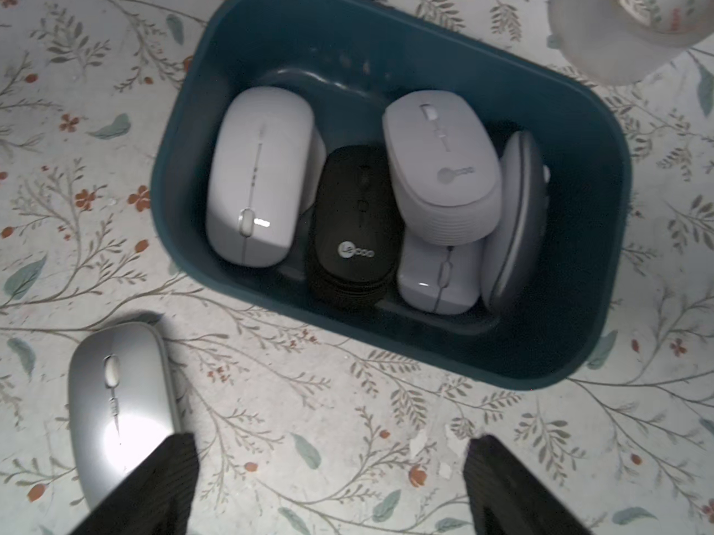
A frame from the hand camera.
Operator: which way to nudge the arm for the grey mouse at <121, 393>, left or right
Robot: The grey mouse at <121, 393>? left.
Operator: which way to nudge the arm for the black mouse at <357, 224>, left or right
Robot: The black mouse at <357, 224>? right.
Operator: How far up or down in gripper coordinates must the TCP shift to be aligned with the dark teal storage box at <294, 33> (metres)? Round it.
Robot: The gripper should go 0.09 metres up.
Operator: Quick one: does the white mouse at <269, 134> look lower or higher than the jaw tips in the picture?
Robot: The white mouse at <269, 134> is higher in the picture.
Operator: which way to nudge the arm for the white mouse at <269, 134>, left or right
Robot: The white mouse at <269, 134>? left.
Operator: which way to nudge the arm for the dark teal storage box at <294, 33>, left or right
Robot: The dark teal storage box at <294, 33>? left.
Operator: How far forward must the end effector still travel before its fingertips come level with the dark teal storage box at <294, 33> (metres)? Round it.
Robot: About 0.20 metres.
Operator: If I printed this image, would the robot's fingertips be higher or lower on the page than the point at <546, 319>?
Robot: The robot's fingertips are lower in the image.
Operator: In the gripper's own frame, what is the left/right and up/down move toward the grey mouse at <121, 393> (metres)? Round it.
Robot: In gripper coordinates, pointing the fingers straight at the grey mouse at <121, 393> calls for a shift of 0.12 metres left and 0.08 metres down.
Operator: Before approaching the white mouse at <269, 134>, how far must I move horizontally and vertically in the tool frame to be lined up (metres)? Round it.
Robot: Move the gripper 0.04 metres left and 0.04 metres up.
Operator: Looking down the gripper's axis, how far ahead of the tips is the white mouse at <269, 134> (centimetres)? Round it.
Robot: Close to 16 centimetres.
